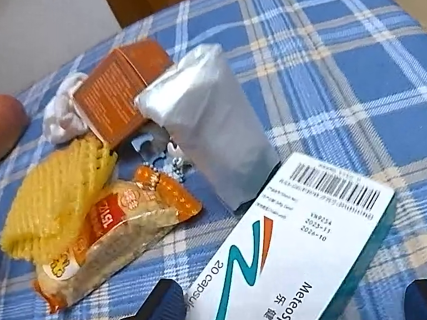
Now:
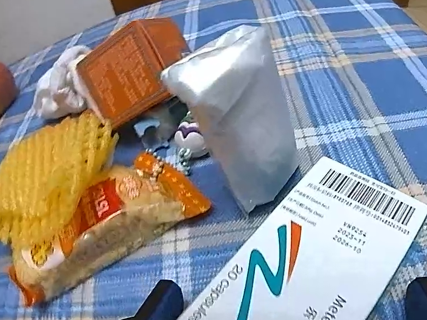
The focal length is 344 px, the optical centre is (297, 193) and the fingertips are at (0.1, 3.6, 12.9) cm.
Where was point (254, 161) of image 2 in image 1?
[226, 165]
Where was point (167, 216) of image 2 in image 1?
[164, 221]
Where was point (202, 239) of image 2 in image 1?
[196, 239]
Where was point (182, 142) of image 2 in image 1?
[174, 152]
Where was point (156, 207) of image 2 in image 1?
[153, 214]
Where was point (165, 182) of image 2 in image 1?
[161, 191]
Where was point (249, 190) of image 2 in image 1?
[228, 191]
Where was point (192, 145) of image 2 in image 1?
[181, 155]
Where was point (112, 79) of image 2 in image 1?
[105, 103]
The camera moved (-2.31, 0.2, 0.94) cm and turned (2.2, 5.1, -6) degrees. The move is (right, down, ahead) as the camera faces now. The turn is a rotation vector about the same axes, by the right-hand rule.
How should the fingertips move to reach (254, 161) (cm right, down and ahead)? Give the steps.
Match in image 1: (226, 165)
Lens distortion: small
Without the rotation = (226, 165) rotated by (-2.2, -5.1, 6) degrees = (196, 169)
Parallax in x = 196 − 254 = -58 px
Pixels from centre = 196 − 297 = -101 px
Depth = (focal length × move right − pixels from centre × move ahead) / parallax = (344 × (-2.31) − (-101) × 0.94) / (-58) = (-794.64 − (-94.94)) / (-58) = -699.7 / (-58) = 12.1 cm
Right of the camera = (x − centre x) × depth / focal length = (254 − 297) × 12.1 / 344 = -1.5 cm
Down from the camera = (y − centre y) × depth / focal length = (161 − 193) × 12.1 / 344 = -1.1 cm
Offset = (right, down, depth) − fingertips = (-1.5, -1.1, 12.1) − (0.1, 3.6, 12.9) = (-1.6, -4.7, -0.8) cm
Between the fingers? no
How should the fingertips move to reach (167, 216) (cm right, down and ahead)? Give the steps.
Match in image 1: (164, 221)
Lens distortion: small
Without the rotation = (164, 221) rotated by (-2.2, -5.1, 6) degrees = (124, 219)
Parallax in x = 124 − 167 = -43 px
Pixels from centre = 124 − 297 = -173 px
Depth = (focal length × move right − pixels from centre × move ahead) / parallax = (344 × (-2.31) − (-173) × 0.94) / (-43) = (-794.64 − (-162.62)) / (-43) = -632.02 / (-43) = 14.7 cm
Right of the camera ≈ -5.8 cm
Down from the camera ≈ 1.1 cm
Offset = (right, down, depth) − fingertips = (-5.8, 1.1, 14.7) − (0.1, 3.6, 12.9) = (-5.9, -2.5, 1.8) cm
Between the fingers? no
